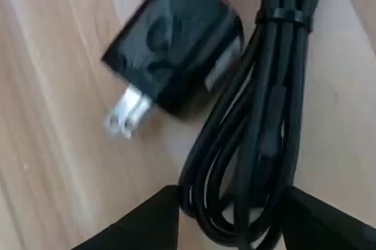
> Does the black plug seen at column 173, row 44 lie left or right of the jaws?
left
> Identify whether the end effector should move up or down in the wrist image to point at the black plug seen at column 173, row 44.
up
